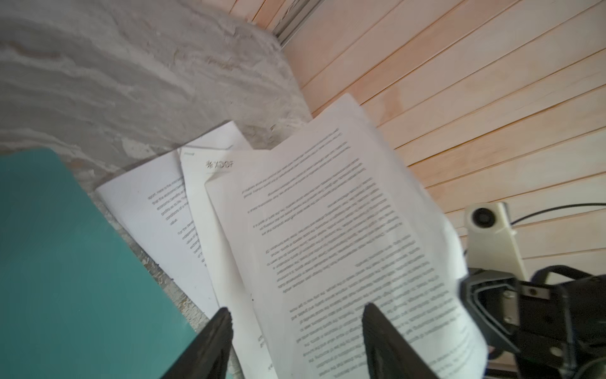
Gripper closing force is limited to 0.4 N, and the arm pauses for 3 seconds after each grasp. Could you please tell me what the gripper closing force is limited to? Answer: 0.4 N
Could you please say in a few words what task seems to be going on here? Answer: Handling sheets of paper
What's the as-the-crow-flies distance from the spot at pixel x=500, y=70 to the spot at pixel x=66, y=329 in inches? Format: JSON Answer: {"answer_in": 27.3}
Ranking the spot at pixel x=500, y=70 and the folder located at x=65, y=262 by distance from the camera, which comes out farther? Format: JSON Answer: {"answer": "spot at pixel x=500, y=70"}
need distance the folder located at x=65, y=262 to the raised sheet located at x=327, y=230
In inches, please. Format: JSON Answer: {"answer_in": 8.6}
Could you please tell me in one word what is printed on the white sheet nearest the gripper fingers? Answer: Text
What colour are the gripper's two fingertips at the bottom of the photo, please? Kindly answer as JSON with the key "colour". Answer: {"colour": "black"}
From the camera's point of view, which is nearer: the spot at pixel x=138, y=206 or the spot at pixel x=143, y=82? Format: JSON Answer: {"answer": "spot at pixel x=138, y=206"}
